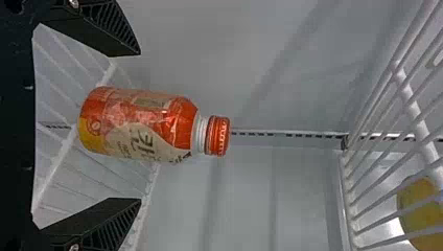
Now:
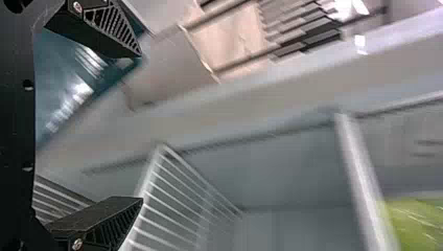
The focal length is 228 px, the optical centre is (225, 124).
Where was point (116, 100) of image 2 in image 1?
out of view
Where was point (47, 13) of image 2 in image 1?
on the gripper
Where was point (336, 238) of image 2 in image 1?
[300, 185]
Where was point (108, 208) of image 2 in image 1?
on the gripper
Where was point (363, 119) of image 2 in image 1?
out of view
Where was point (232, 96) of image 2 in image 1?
out of view
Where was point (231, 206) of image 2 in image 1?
hidden
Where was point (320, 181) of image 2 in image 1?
[312, 86]
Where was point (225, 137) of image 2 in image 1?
out of view
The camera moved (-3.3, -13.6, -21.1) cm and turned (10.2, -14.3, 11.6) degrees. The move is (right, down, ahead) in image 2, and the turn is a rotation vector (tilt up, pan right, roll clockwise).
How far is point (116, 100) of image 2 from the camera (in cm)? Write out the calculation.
Match in image 1: out of view, so can't triangulate
Estimated depth ≈ 118.9 cm
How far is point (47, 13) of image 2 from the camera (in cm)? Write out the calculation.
Match in image 1: it moves with the camera, so can't triangulate
Estimated depth ≈ 8.0 cm
